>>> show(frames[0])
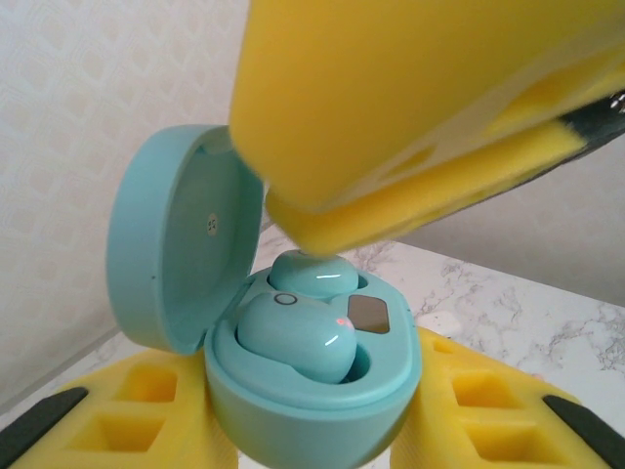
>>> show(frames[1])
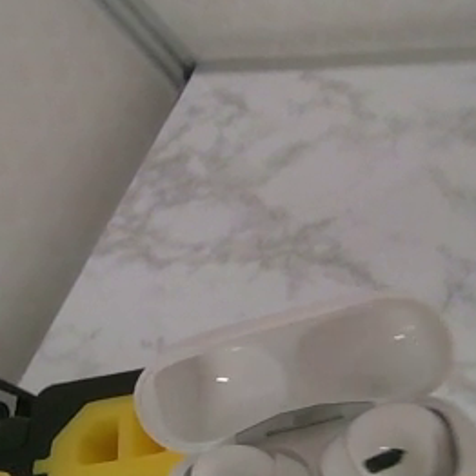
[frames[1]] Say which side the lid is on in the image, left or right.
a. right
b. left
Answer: a.
